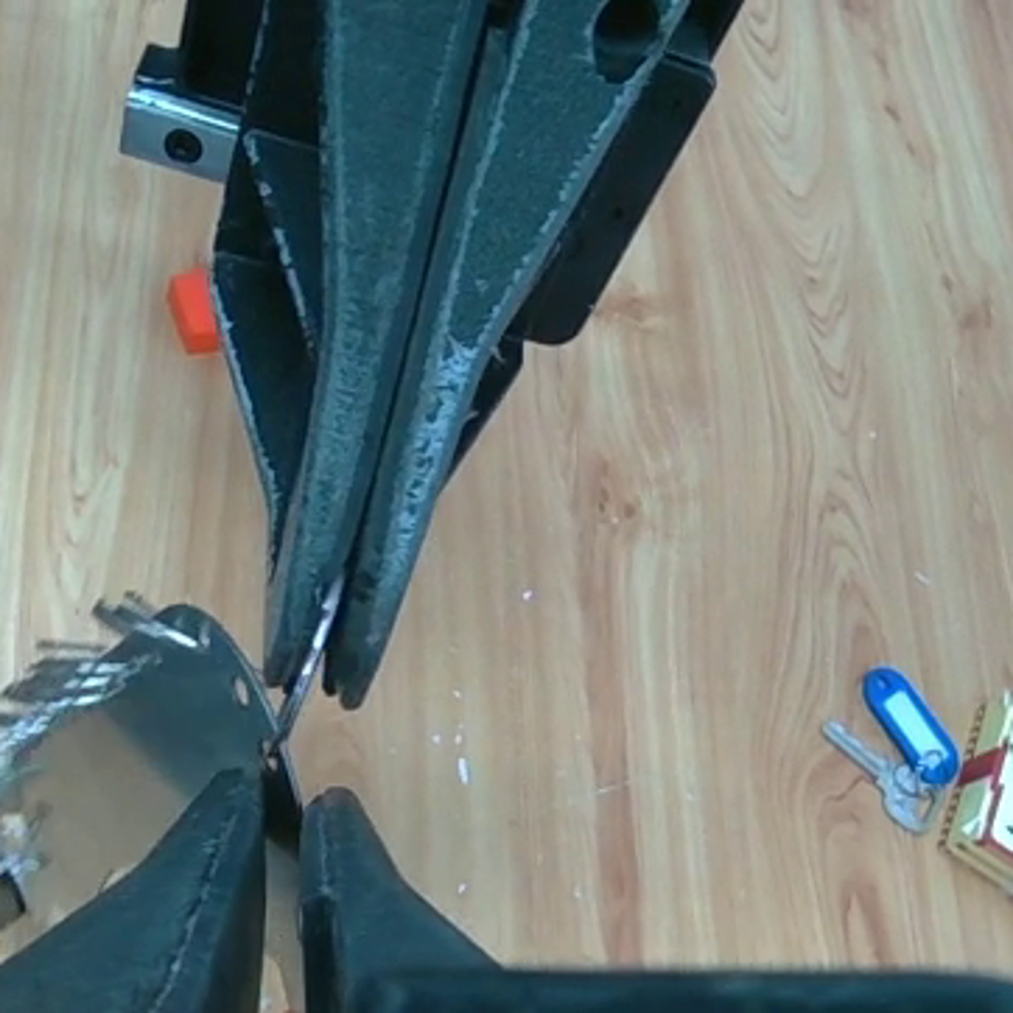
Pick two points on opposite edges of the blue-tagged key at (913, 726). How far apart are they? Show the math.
Physical span ≈ 4.8 cm
Endpoints: (873, 673), (951, 778)
Apparent span = √((951 − 873)² + (778 − 673)²) = 131 px
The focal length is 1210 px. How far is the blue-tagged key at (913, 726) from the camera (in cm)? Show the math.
Depth = focal length × physical span / apparent span = 1210 × 4.8 / 131 = 44.3 cm
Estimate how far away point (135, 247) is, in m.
0.43
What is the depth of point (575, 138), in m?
0.13
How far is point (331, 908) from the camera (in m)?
0.10
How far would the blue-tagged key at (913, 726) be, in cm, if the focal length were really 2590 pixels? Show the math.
Depth = focal length × physical span / apparent span = 2590 × 4.8 / 131 = 94.9 cm
